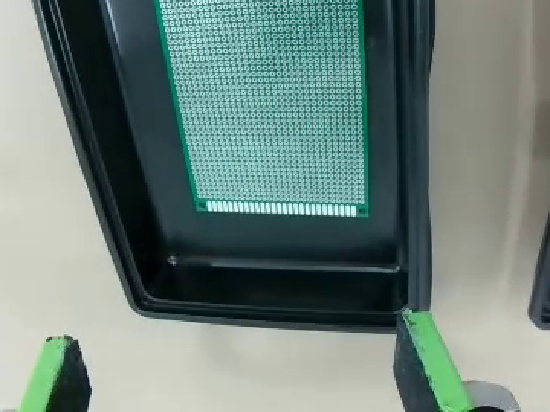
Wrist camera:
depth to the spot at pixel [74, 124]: 203 mm
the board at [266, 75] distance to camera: 210 mm
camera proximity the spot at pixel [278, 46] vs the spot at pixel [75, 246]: the spot at pixel [278, 46]
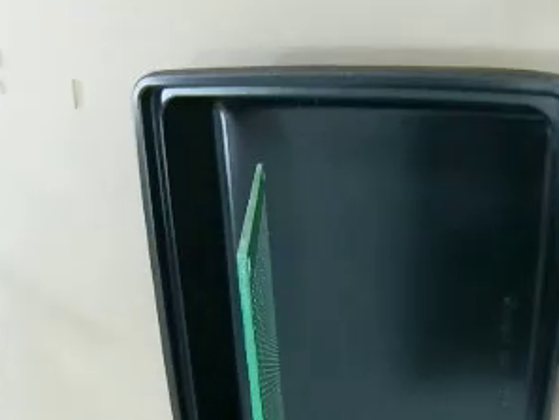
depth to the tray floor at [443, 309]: 207 mm
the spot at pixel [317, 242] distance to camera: 226 mm
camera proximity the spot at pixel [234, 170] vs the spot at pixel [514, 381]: the spot at pixel [514, 381]
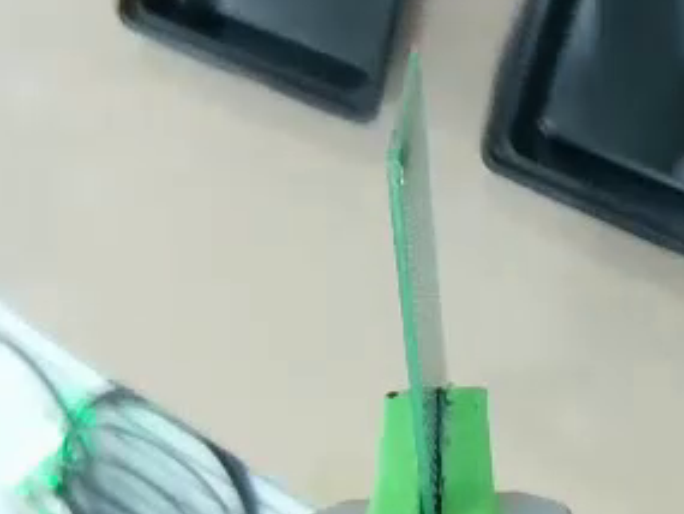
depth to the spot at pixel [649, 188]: 303 mm
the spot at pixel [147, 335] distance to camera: 491 mm
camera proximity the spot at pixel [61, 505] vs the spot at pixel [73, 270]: the spot at pixel [73, 270]
